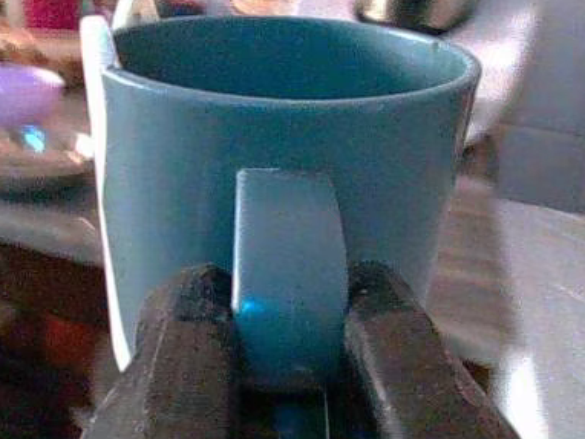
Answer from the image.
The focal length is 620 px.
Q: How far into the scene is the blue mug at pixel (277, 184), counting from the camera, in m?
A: About 0.089m from the camera.
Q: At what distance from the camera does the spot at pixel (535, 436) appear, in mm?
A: Roughly 287mm from the viewpoint.
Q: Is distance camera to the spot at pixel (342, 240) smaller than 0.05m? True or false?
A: false
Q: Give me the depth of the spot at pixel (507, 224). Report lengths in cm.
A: That's 56.6cm.
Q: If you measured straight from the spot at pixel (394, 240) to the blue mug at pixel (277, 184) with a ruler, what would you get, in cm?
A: About 3.4cm apart.
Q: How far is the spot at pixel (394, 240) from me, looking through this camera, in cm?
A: Estimated at 11.5cm.
